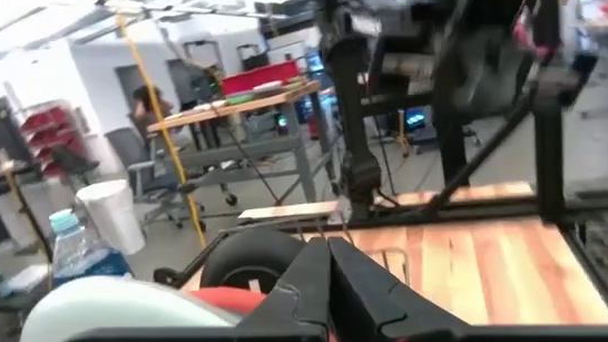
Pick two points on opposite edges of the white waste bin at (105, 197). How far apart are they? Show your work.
Real size ≈ 59.3 cm
Edges: (99, 183), (129, 254)
Size in the image = √((129 - 99)² + (254 - 183)²) = 77 px
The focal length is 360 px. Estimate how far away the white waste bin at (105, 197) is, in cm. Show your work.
Distance from the camera = focal length × real size / size in the image = 360 × 59.3 / 77 = 277.2 cm
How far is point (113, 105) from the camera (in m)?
4.860
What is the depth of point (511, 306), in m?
0.511
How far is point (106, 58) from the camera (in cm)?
474.1
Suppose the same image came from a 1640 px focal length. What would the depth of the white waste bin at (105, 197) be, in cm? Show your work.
Distance from the camera = focal length × real size / size in the image = 1640 × 59.3 / 77 = 1263.0 cm
